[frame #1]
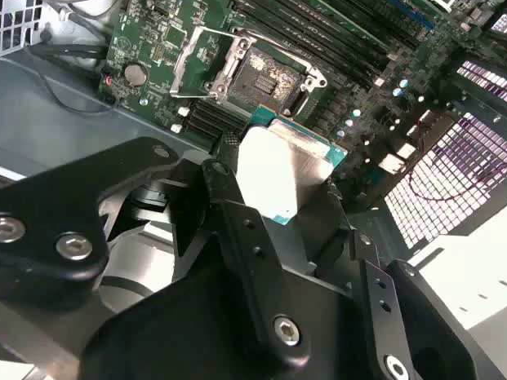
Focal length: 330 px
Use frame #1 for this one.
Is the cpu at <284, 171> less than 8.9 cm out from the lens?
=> No
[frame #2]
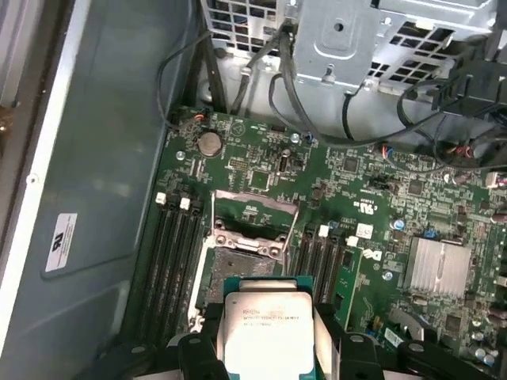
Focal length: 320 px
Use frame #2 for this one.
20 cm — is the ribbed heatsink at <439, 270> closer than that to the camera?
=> No
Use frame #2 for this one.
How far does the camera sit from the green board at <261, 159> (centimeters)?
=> 27.3 cm
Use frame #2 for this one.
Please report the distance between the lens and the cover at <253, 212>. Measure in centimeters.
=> 27.0 cm
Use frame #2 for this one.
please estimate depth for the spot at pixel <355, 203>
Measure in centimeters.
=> 26.8 cm
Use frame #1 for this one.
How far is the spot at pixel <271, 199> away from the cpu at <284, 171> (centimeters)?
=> 1.5 cm
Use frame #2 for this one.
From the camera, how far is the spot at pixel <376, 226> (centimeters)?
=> 26.7 cm
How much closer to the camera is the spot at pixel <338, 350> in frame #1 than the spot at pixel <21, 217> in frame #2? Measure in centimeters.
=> 5.3 cm
